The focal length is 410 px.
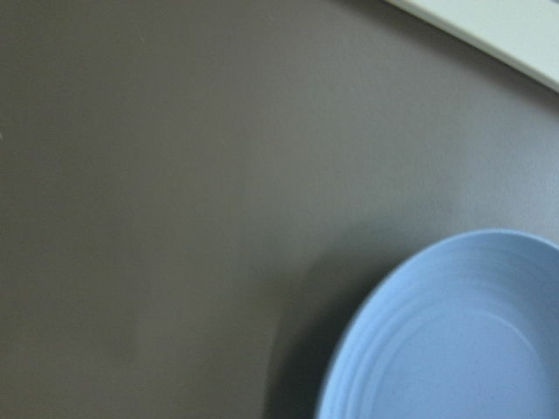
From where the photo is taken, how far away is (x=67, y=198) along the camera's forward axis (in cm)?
18.0

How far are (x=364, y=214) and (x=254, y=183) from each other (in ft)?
0.21

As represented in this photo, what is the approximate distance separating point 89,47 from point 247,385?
6.97 inches

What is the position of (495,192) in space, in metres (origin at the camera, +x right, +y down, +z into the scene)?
(0.137, -0.012, 0.258)

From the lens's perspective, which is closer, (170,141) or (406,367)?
(170,141)

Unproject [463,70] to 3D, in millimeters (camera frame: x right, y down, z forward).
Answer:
(115, -89, 254)

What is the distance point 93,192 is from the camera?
0.603ft

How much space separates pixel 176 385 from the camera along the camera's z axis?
189mm

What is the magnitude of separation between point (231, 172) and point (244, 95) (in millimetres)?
41

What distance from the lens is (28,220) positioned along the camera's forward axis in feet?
0.57

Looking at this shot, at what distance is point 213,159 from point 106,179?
0.05 meters

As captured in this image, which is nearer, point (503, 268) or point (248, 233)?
point (248, 233)

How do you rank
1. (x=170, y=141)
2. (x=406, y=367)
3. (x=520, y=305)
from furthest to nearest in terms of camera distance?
1. (x=520, y=305)
2. (x=406, y=367)
3. (x=170, y=141)

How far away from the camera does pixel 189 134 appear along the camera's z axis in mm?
199

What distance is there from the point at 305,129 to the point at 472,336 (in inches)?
6.14

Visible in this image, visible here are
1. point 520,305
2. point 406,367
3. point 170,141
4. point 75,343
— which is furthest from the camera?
point 520,305

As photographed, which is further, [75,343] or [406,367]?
[406,367]

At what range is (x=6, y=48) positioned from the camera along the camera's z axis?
0.579ft

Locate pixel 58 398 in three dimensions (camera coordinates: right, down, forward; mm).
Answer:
(-94, 80, 172)

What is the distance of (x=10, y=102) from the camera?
0.18 metres

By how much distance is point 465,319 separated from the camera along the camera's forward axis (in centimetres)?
23.8

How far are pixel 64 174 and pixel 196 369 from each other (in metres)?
0.11

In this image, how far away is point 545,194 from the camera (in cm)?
27.1
